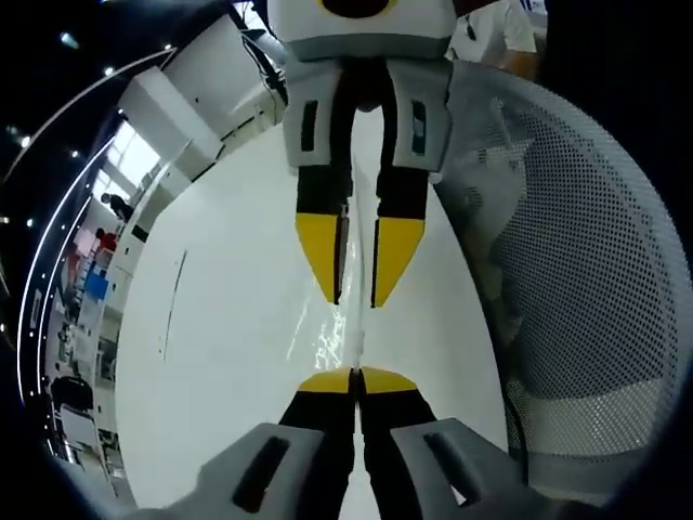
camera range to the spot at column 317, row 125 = 9.6 cm
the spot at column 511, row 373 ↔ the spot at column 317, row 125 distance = 25.9 cm
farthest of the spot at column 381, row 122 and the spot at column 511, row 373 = the spot at column 381, row 122
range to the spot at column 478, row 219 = 23.2 cm
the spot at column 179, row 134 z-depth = 247.6 cm
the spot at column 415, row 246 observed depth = 10.7 cm
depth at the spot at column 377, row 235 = 10.8 cm
